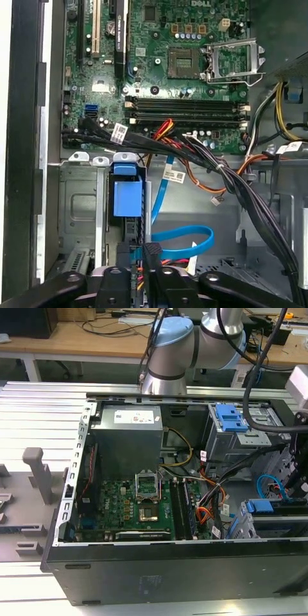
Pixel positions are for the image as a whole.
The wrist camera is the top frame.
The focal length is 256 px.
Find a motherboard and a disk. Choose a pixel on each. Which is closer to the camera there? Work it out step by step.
Motherboard: at (173, 64), depth ≈ 33.7 cm
Disk: at (127, 195), depth ≈ 19.0 cm
Compare the depths: 19.0 < 33.7
Closer to the camera: disk
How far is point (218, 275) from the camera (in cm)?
11.0
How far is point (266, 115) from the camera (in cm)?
34.6
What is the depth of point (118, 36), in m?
0.27
